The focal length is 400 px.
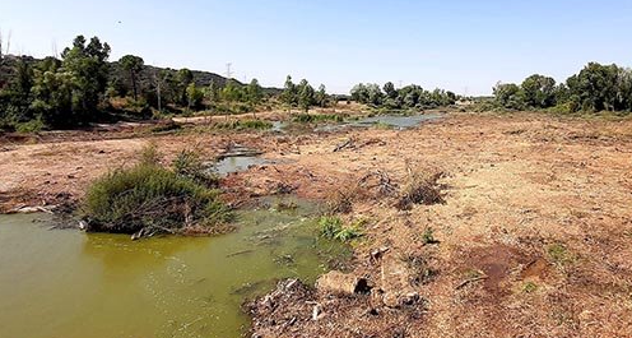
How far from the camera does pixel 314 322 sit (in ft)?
22.2

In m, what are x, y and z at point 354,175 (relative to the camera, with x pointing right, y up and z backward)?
(1.78, -0.24, -17.60)

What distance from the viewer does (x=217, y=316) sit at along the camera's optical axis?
25.3 ft

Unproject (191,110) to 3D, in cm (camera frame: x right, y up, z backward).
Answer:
(-1552, 769, -5395)

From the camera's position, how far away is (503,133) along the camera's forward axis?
30.6 m

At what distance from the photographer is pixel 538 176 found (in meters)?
14.8

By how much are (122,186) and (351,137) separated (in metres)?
20.5

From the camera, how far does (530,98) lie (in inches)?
2629

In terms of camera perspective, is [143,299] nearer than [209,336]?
No

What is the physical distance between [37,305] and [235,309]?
3917 millimetres

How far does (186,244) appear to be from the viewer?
11.4m

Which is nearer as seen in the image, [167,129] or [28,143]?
[28,143]

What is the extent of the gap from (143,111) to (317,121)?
63.5 feet

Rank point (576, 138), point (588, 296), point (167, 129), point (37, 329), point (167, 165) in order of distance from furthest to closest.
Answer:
point (167, 129) > point (576, 138) > point (167, 165) > point (37, 329) > point (588, 296)

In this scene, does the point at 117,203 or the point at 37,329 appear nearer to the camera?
the point at 37,329

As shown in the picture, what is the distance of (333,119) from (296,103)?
20429 mm

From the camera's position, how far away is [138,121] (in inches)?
1685

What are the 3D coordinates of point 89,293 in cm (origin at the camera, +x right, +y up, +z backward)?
(-453, -251, -915)

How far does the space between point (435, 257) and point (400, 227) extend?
6.73 feet

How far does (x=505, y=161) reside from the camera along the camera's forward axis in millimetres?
18413

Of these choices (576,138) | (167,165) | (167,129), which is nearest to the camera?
(167,165)

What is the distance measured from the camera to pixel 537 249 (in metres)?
8.49

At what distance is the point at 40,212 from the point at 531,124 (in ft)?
126
